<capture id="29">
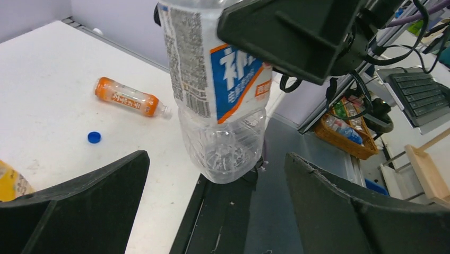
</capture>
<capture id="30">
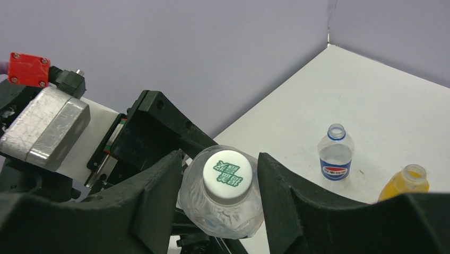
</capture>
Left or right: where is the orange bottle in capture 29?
Left
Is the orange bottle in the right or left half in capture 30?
Right
